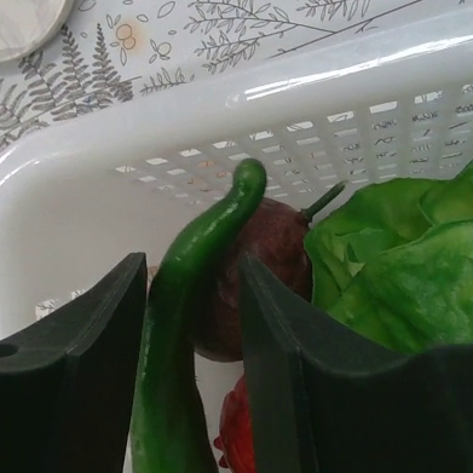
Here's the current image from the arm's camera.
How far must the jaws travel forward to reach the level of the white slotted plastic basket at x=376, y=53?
about 0.009m
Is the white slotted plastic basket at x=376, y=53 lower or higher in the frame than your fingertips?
higher
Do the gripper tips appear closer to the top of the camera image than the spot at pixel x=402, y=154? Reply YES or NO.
NO
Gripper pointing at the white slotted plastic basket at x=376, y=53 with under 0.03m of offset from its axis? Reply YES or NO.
NO
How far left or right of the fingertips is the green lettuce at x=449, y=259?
right 0.057m
